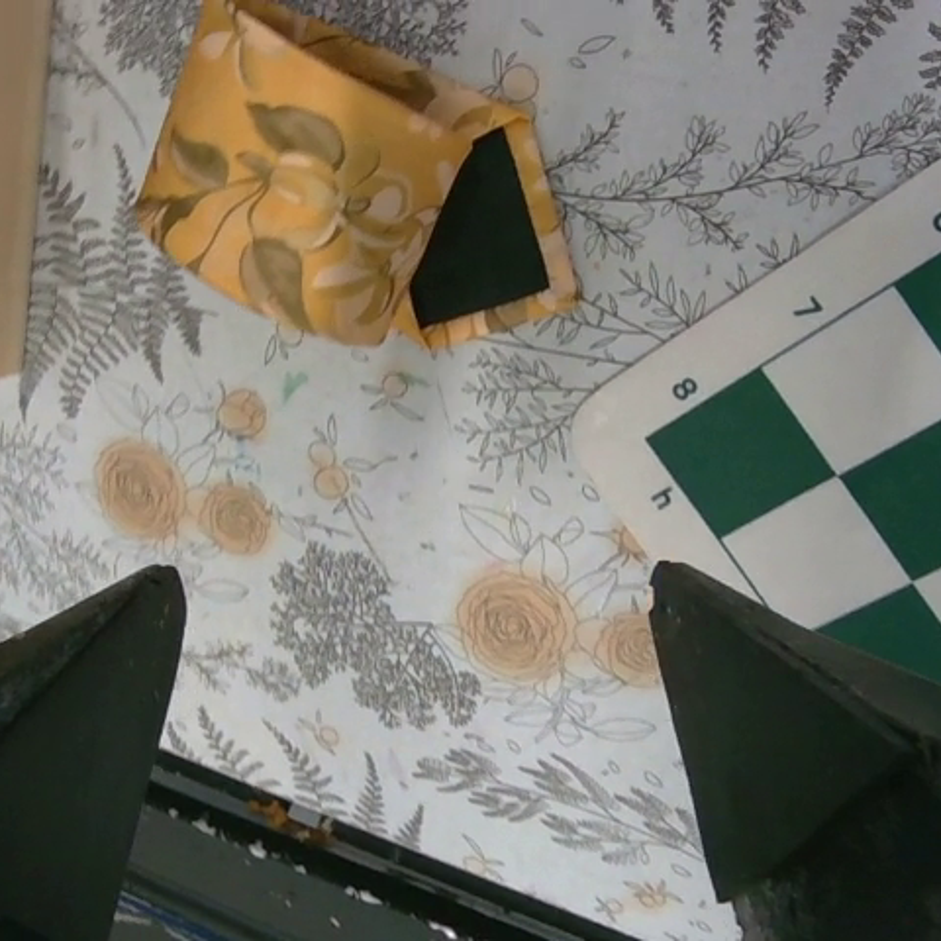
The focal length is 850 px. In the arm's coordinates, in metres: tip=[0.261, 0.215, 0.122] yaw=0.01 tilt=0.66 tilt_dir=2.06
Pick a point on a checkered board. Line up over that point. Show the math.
Checkered board: pixel (928, 442)
Where the gripper would land: (552, 428)
Gap right in the picture ≈ 0.100 m
Gap up in the picture ≈ 0.004 m
Picture right, in the arm's axes = (cos(yaw), sin(yaw)) = (cos(0.01), sin(0.01)) = (1.000, 0.010)
Picture up, in the arm's axes = (-sin(yaw), cos(yaw)) = (-0.010, 1.000)
Move = gap right × picture right + gap up × picture up = 0.100 × (1.000, 0.010) + 0.004 × (-0.010, 1.000) = (0.100, 0.005) m
Target = tip + move = (0.261, 0.215) + (0.100, 0.005) = (0.361, 0.220) m
Length of the move = √(0.100² + 0.005²) = 0.100 m
Already lined up (within 0.02 m)? 0.100 ≥ 0.02, so no
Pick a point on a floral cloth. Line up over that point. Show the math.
Floral cloth: pixel (293, 220)
Where the gripper would land: (552, 428)
Gap right in the picture ≈ -0.052 m
Gap up in the picture ≈ 0.062 m
Picture right, in the arm's axes = (cos(yaw), sin(yaw)) = (cos(0.01), sin(0.01)) = (1.000, 0.010)
Picture up, in the arm's axes = (-sin(yaw), cos(yaw)) = (-0.010, 1.000)
Move = gap right × picture right + gap up × picture up = -0.052 × (1.000, 0.010) + 0.062 × (-0.010, 1.000) = (-0.053, 0.061) m
Target = tip + move = (0.261, 0.215) + (-0.053, 0.061) = (0.208, 0.276) m
Length of the move = √((-0.053)² + 0.061²) = 0.081 m
Already lined up (within 0.02 m)? 0.081 ≥ 0.02, so no
